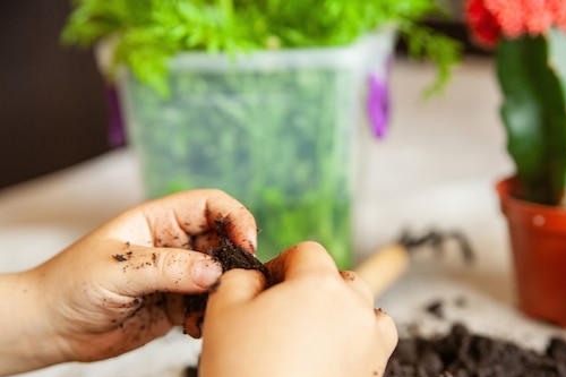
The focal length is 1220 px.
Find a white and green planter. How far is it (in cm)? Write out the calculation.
Location: (265, 134)
Edge pixels: (127, 125), (378, 129)
Apparent size = √((378 - 127)² + (129 - 125)²) = 251 px
Actual size ≈ 11.3 cm
Distance from the camera = focal length × actual size / apparent size = 1220 × 11.3 / 251 = 54.9 cm
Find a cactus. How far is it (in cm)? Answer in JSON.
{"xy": [548, 120], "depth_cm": 50.6}
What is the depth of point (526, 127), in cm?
50.8
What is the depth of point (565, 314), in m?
0.52
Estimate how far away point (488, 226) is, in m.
0.63
